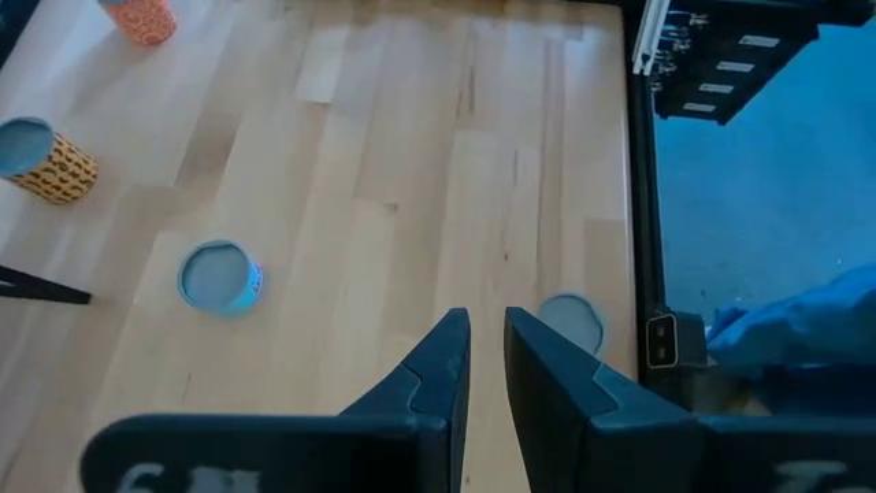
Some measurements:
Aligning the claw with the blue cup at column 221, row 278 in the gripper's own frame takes 21.0cm to the left and 10.4cm down.
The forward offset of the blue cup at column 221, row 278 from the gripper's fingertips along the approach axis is 26.8cm.
